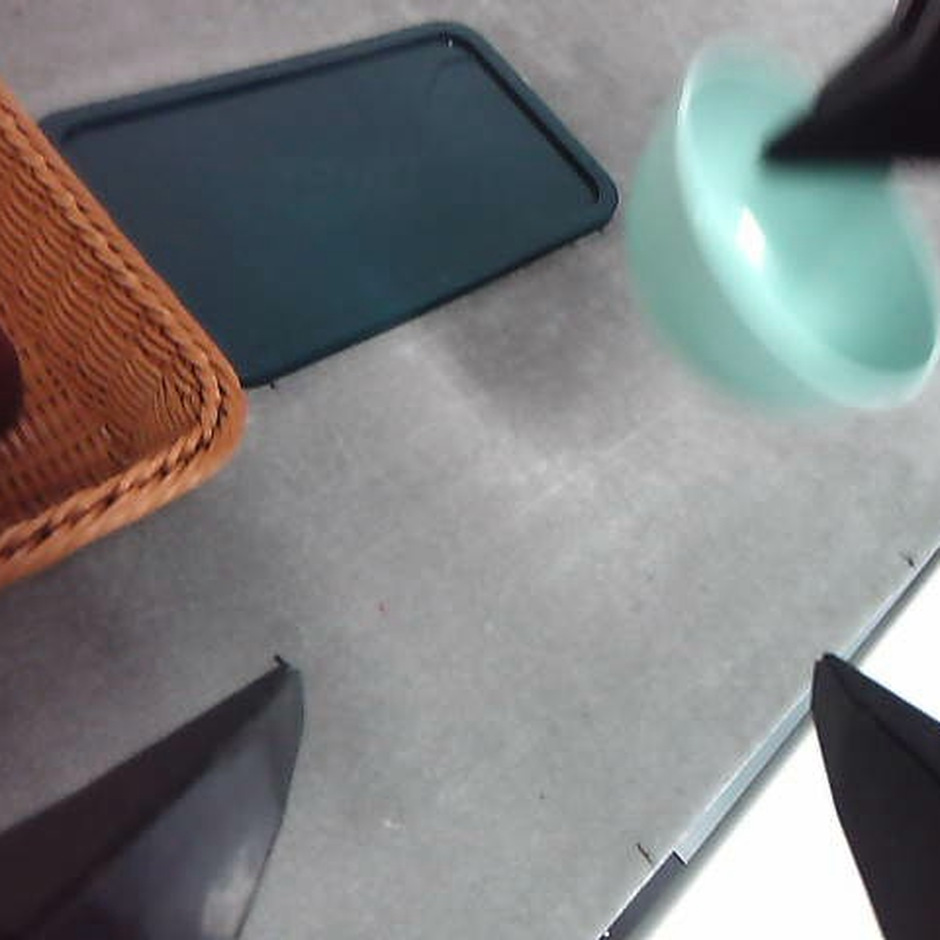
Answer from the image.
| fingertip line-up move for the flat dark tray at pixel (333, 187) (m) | 0.116 left, then 0.048 up |
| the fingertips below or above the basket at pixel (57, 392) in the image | below |
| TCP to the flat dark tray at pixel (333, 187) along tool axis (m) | 0.367 |
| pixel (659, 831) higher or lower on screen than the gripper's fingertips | lower |
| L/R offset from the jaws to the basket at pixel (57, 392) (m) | 0.196 left |
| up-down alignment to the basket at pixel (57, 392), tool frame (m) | 0.021 down |
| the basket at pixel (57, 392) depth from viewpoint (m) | 0.346 |
